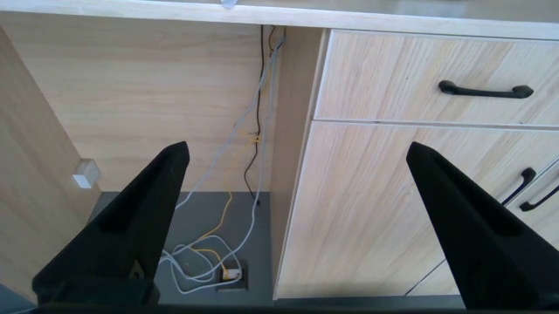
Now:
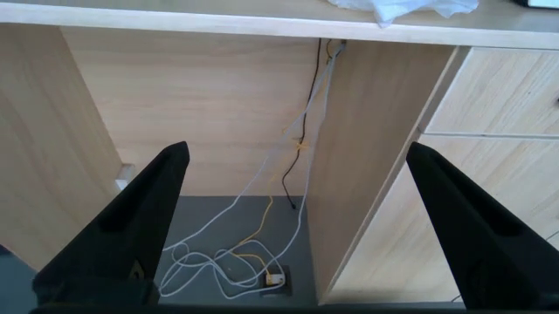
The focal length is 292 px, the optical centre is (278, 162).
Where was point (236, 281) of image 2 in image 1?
[191, 276]
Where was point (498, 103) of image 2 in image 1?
[379, 88]
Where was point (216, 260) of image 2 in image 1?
[173, 255]
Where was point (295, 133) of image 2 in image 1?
[251, 127]
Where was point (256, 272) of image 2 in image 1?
[213, 267]
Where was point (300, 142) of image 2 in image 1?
[256, 137]
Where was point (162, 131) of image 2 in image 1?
[116, 124]
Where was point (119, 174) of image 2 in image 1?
[76, 169]
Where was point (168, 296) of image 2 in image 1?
hidden
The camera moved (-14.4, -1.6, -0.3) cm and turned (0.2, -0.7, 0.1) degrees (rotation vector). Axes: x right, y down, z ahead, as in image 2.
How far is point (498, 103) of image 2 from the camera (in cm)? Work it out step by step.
Match in image 1: (379, 88)
Lens distortion: small
With the camera's turn undone = (379, 88) rotated by (-0.2, 0.7, -0.1) degrees = (383, 89)
Shift in x = 383 - 498 = -115 px
Pixels from centre = 383 - 278 = 105 px
Depth = (focal length × move right - pixels from centre × move ahead) / shift = (292 × (-14.4) - 105 × (-0.3)) / (-115) = (-4204.8 - (-31.5)) / (-115) = -4173.3 / (-115) = 36.3 cm
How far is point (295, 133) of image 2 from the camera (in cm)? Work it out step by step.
Match in image 1: (251, 127)
Lens distortion: small
With the camera's turn undone = (251, 127) rotated by (-0.2, 0.7, -0.1) degrees = (255, 128)
Shift in x = 255 - 295 = -40 px
Pixels from centre = 255 - 278 = -23 px
Depth = (focal length × move right - pixels from centre × move ahead) / shift = (292 × (-14.4) - (-23) × (-0.3)) / (-40) = (-4204.8 - 6.9) / (-40) = -4211.7 / (-40) = 105.3 cm
